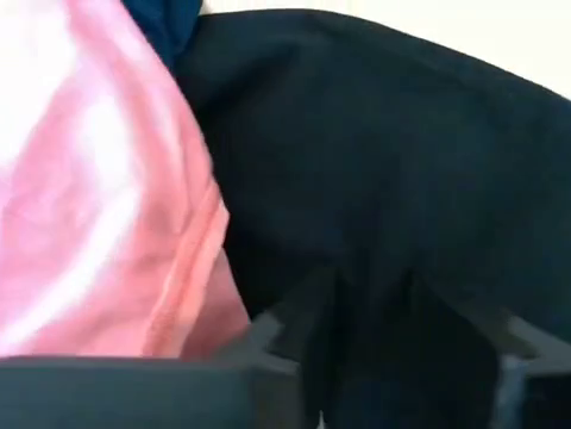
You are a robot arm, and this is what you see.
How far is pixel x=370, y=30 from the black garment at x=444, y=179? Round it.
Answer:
2 inches
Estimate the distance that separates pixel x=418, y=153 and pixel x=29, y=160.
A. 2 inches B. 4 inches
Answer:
B
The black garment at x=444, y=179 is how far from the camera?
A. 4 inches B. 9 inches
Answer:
A
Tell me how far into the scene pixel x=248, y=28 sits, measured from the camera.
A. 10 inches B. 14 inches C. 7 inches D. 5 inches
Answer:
D
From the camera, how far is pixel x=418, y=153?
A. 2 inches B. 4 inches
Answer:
B
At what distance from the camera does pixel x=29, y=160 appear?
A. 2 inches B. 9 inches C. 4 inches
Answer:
C
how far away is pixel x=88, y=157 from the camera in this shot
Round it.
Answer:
4 inches
